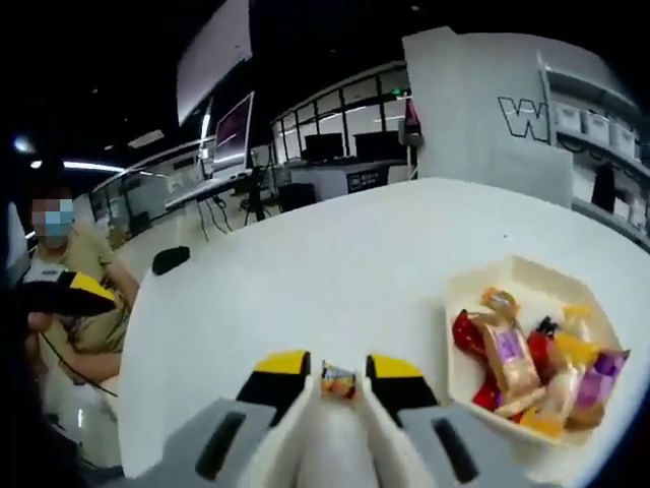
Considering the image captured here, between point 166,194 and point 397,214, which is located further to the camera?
point 166,194

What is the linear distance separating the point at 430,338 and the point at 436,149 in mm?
2482

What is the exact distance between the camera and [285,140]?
16.554ft

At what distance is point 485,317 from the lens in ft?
0.408

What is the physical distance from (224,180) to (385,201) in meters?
0.444

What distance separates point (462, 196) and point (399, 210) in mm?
278

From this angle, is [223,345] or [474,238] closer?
[223,345]

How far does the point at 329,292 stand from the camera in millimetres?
235

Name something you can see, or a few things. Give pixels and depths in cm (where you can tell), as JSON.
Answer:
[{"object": "small snack", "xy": [338, 381], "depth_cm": 10.4}, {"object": "cream container", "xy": [528, 280]}, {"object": "white table", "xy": [305, 285], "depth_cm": 25.2}]

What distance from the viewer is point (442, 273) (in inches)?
9.31

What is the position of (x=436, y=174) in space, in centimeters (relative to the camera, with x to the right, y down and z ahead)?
(117.3, -92.9, 215.7)

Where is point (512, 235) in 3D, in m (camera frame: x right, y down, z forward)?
(0.339, -0.036, 0.302)

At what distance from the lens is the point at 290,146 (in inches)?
197.80

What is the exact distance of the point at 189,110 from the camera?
533 millimetres

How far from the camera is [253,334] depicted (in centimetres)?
18.4

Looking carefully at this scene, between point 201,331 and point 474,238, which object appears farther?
point 474,238

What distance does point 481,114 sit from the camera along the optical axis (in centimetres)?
148.6

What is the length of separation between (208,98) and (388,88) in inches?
131.57
